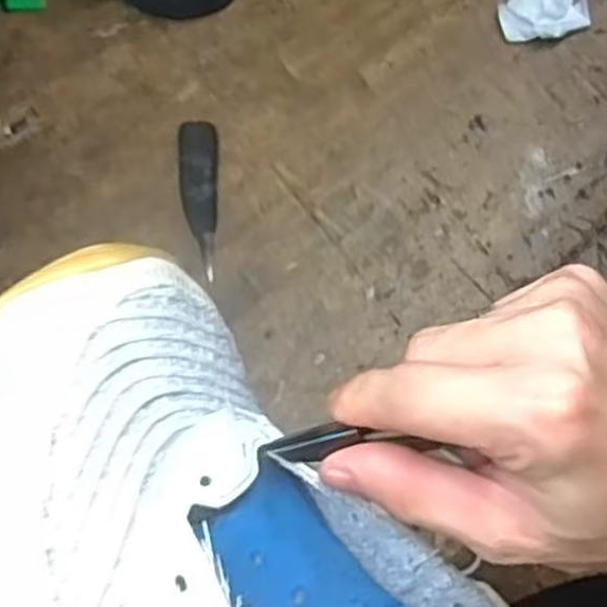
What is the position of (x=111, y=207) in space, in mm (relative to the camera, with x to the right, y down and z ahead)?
(-160, -84, 706)

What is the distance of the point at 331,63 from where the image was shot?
0.697 meters

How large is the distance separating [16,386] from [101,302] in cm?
2.9

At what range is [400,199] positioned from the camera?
0.671m

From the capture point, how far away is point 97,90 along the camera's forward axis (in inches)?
28.59

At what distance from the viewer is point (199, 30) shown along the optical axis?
2.346 feet

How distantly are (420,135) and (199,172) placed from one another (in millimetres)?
188

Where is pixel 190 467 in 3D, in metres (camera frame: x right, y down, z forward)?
(-0.030, 0.044, 0.237)

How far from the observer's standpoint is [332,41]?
70.0 centimetres

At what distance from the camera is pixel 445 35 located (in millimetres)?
685

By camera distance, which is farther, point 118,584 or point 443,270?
point 443,270

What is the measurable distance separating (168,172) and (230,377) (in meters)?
0.468

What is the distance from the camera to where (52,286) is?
230 millimetres

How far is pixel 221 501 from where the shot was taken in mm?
240

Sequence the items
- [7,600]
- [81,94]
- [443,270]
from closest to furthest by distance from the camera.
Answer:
1. [7,600]
2. [443,270]
3. [81,94]

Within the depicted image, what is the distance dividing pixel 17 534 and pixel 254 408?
0.258 ft

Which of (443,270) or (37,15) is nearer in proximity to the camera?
(443,270)

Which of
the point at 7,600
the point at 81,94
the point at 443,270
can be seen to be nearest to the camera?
the point at 7,600

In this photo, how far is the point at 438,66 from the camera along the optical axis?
2.238ft

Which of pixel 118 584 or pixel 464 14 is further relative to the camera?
pixel 464 14

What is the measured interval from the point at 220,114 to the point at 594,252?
13.48 inches

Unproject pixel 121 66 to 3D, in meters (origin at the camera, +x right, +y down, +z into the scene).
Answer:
(-0.162, -0.214, 0.726)

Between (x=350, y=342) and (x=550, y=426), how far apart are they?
0.456 meters
